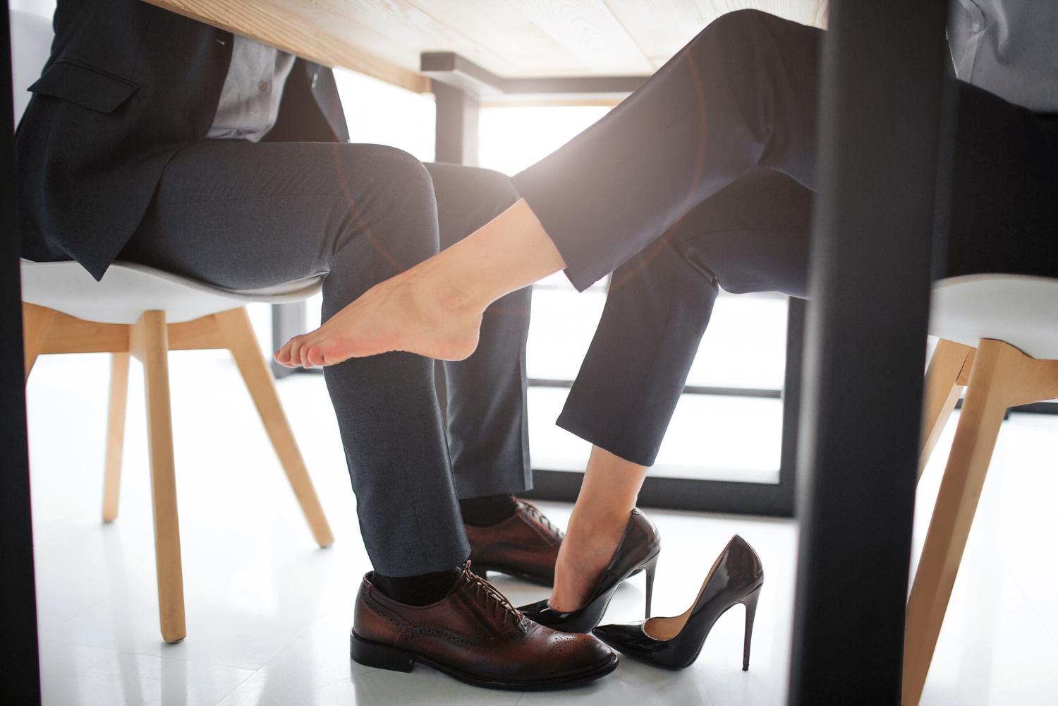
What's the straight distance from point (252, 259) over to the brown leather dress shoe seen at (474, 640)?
46.9 cm
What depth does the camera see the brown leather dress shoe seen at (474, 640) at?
The brown leather dress shoe seen at (474, 640) sits about 99.5 cm away.
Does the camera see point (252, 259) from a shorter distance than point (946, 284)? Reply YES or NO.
NO
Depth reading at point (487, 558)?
Point (487, 558) sits about 130.3 cm away.
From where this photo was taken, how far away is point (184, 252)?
About 105.6 cm from the camera.
